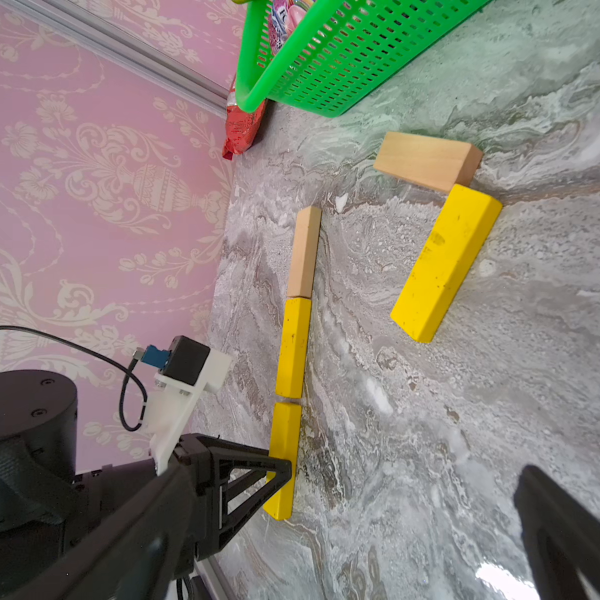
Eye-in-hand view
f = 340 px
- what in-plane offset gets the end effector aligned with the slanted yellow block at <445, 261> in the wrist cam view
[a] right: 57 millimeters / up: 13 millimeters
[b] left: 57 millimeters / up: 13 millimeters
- a
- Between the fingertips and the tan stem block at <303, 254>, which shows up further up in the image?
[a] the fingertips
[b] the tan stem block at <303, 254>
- b
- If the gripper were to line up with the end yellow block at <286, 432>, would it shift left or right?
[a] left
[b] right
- a
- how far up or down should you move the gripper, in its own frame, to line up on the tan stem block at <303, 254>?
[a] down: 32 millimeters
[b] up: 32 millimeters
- a
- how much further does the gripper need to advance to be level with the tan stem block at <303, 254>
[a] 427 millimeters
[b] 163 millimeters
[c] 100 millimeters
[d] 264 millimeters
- d
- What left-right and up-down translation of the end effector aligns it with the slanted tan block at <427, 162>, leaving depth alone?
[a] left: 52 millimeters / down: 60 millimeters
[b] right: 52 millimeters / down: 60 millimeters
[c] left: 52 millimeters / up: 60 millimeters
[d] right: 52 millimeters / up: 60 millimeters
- d
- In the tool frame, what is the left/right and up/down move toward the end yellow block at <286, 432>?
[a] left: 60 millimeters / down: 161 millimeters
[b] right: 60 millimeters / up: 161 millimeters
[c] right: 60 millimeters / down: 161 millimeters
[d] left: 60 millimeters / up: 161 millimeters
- a
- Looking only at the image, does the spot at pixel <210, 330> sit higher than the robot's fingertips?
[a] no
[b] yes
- b
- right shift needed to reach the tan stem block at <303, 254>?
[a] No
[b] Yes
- a
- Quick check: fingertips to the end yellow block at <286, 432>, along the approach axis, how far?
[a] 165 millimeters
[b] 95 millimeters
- a
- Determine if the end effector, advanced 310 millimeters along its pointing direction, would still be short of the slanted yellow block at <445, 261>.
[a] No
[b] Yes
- a
